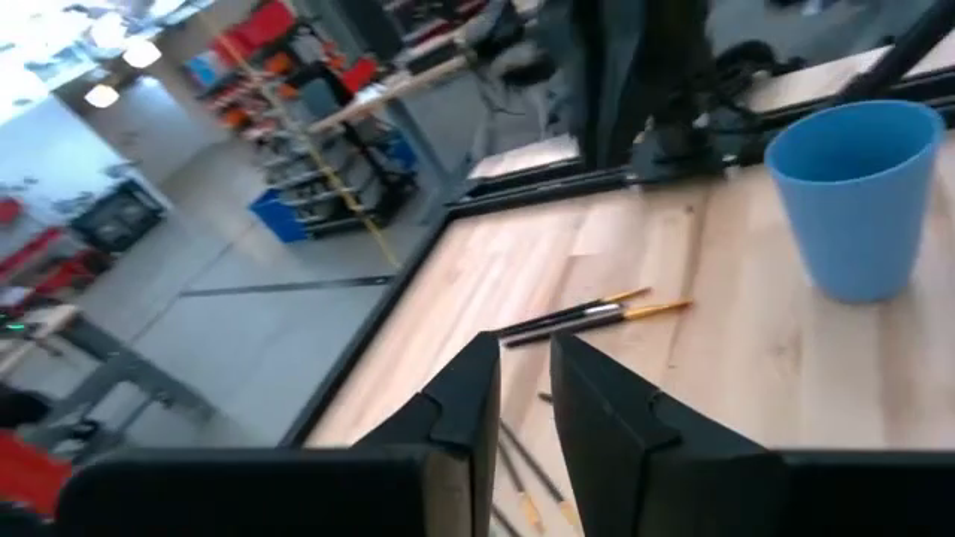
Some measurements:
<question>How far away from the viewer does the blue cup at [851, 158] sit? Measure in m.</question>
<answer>About 0.327 meters.</answer>
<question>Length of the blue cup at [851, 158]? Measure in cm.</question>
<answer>About 13.2 centimeters.</answer>
